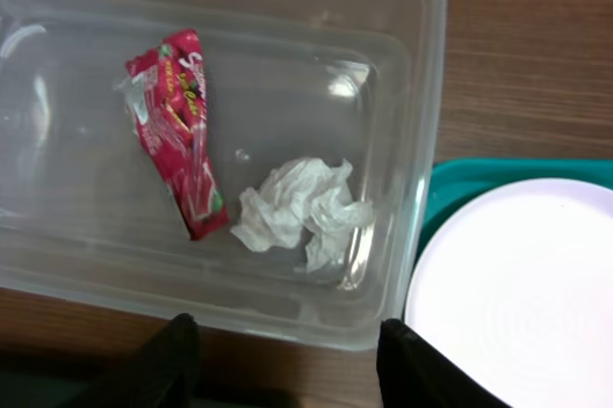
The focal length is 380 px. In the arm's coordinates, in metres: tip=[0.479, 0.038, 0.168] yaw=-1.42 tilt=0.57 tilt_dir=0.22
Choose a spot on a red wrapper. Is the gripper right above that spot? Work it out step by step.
Red wrapper: at (166, 88)
Where the gripper would land: (298, 277)
Offset right in the picture ≈ -0.085 m
Offset up in the picture ≈ 0.121 m
Picture right, in the arm's axes = (cos(yaw), sin(yaw)) = (cos(-1.42), sin(-1.42)) = (0.150, -0.989)
Picture up, in the arm's axes = (-sin(yaw), cos(yaw)) = (0.989, 0.150)
Move = offset right × picture right + offset up × picture up = -0.085 × (0.150, -0.989) + 0.121 × (0.989, 0.150) = (0.107, 0.102) m
Goal = tip + move = (0.479, 0.038) + (0.107, 0.102) = (0.586, 0.140) m
Length of the move = √(0.107² + 0.102²) = 0.148 m
Lined up (within 0.02 m)? 0.148 ≥ 0.02, so no
